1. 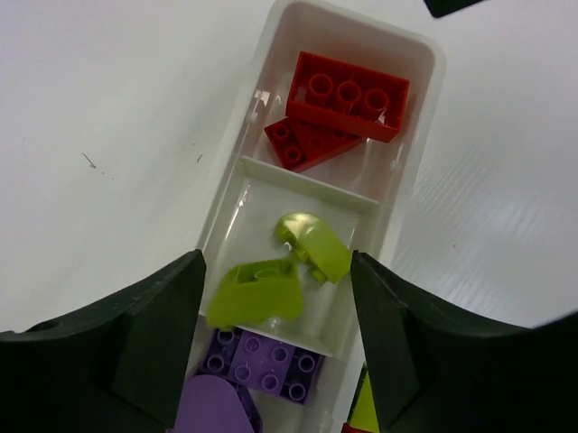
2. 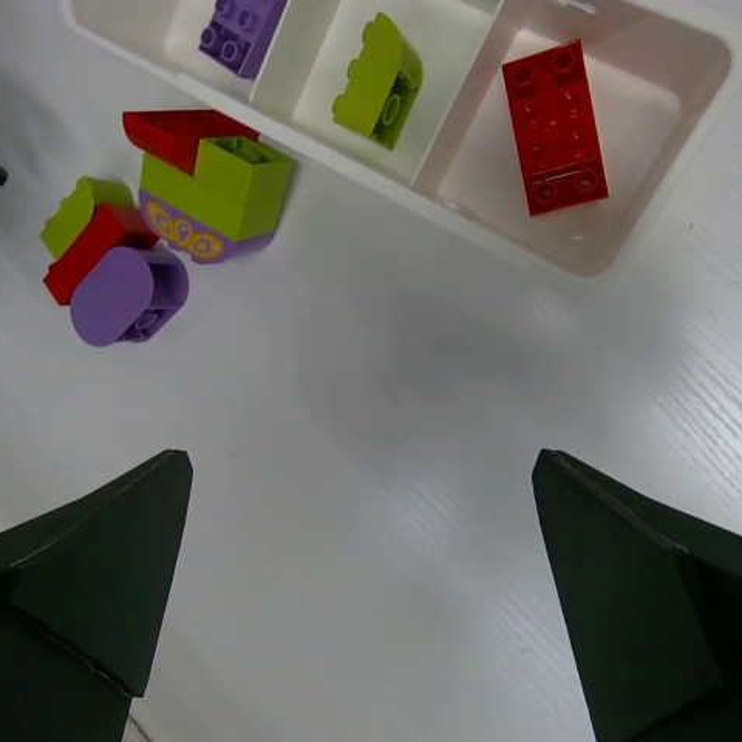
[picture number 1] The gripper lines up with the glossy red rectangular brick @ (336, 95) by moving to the right.
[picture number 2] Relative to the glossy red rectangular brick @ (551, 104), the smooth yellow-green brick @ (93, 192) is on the left in the image.
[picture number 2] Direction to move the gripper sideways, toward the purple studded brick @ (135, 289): left.
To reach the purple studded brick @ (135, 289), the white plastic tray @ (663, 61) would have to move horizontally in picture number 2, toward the left.
